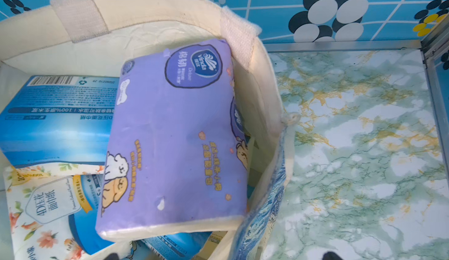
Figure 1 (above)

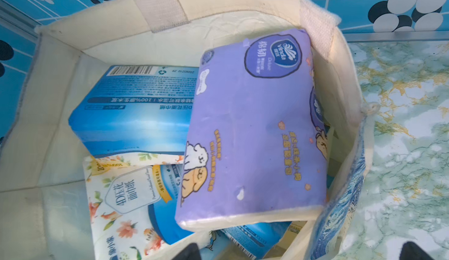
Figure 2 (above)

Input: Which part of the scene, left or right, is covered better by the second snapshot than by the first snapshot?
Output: Left
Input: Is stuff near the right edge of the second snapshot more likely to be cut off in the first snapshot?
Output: No
